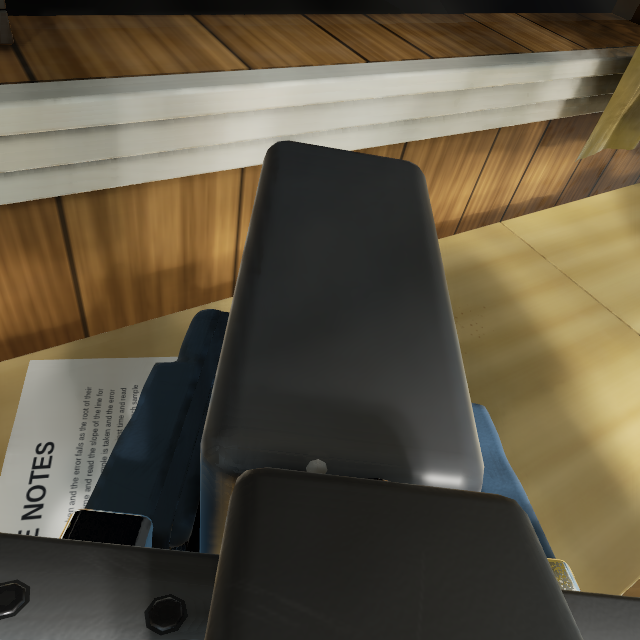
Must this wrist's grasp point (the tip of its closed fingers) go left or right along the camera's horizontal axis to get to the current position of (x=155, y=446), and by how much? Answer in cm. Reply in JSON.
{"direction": "left", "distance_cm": 2.9}

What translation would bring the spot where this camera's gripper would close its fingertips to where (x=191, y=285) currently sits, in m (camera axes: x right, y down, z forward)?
(-0.135, -0.050, 0.406)

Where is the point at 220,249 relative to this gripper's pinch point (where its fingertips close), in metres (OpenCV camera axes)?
(-0.102, -0.087, 0.393)

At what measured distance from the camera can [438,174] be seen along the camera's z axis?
2.170 feet

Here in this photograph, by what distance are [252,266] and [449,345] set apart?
41 millimetres

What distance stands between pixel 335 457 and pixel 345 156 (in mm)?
89

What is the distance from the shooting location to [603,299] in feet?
1.798

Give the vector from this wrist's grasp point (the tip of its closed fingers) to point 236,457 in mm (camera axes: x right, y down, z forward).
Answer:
(-10, 6, -82)

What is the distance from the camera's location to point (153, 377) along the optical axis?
116 millimetres

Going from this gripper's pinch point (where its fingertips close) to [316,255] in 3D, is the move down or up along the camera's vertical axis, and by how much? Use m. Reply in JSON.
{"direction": "up", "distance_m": 0.027}

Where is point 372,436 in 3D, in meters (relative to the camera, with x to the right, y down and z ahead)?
(0.008, 0.018, 0.080)

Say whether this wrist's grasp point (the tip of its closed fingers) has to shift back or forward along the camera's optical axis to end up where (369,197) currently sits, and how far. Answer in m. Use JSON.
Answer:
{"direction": "back", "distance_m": 0.030}

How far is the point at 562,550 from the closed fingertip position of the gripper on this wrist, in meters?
0.283

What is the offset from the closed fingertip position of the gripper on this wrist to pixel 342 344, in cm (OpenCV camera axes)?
(0.6, -0.9, -6.5)

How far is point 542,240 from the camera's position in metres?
0.608

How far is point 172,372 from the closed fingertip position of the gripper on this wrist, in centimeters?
5.1

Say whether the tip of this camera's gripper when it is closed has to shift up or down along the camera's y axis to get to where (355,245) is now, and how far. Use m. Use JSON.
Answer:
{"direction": "up", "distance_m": 0.029}

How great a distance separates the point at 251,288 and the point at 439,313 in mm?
36

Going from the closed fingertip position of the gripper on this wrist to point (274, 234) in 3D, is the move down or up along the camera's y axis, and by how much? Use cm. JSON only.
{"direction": "up", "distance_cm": 3.1}

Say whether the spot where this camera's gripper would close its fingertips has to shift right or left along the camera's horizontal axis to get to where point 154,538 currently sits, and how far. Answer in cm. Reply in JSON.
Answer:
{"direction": "left", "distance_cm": 2.5}
